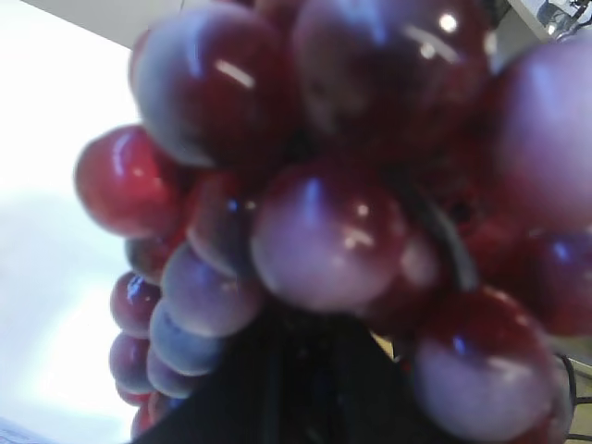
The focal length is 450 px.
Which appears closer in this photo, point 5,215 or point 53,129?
point 5,215

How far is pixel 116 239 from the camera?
1.263ft

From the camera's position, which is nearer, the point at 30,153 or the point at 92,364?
the point at 92,364

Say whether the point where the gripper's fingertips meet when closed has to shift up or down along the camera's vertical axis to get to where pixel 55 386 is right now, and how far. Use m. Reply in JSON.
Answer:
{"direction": "down", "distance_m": 0.083}

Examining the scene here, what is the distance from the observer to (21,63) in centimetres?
47.8

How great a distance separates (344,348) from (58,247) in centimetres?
33.3

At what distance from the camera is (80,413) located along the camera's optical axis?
0.290 meters

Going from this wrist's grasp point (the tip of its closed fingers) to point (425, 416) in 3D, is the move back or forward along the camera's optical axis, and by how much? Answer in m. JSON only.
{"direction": "back", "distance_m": 0.053}

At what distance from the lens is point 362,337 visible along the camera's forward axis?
93 millimetres

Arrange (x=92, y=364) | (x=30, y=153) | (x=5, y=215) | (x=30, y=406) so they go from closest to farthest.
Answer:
(x=30, y=406), (x=92, y=364), (x=5, y=215), (x=30, y=153)

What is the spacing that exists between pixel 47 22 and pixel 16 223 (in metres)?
0.304

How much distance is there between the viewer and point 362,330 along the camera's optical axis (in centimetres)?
9.5

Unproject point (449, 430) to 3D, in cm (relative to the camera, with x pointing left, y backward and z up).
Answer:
(-2.1, -6.3, -3.1)

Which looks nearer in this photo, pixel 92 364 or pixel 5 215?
pixel 92 364

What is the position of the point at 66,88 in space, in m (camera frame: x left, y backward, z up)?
(0.242, -0.481, 0.124)

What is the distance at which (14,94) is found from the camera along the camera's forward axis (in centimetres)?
44.5

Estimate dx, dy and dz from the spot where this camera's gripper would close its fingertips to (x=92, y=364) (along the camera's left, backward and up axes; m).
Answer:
(0.141, -0.192, -0.076)

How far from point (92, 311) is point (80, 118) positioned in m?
0.217

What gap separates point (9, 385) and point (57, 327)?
0.046 metres

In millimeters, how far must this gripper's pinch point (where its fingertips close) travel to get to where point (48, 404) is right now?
246

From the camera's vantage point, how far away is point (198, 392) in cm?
7.5

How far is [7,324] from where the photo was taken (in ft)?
1.006

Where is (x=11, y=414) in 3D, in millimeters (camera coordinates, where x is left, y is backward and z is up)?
(170, -273, -124)

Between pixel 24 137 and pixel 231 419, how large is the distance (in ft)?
1.420

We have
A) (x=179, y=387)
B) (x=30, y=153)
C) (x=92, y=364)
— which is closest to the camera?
(x=179, y=387)

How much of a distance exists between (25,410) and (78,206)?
16.9 cm

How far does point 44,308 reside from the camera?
32.4 centimetres
